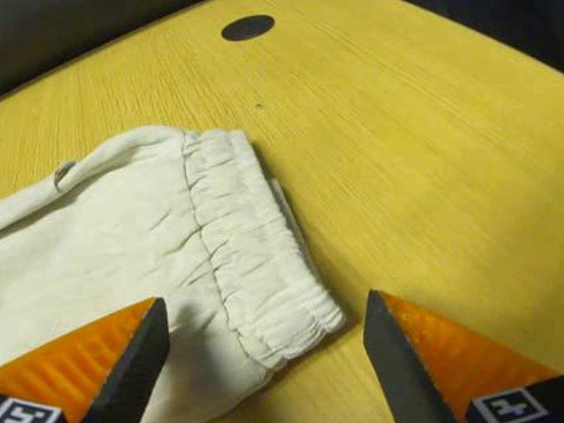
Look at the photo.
Straight-line distance, the yellow wooden table at (496, 170) to the spot at pixel (375, 238): 3.1 inches.
The yellow wooden table at (496, 170) sits 8.1 inches from the camera.
Of the spot at pixel (444, 350) and the spot at pixel (375, 238), the one farther from the camera is the spot at pixel (375, 238).
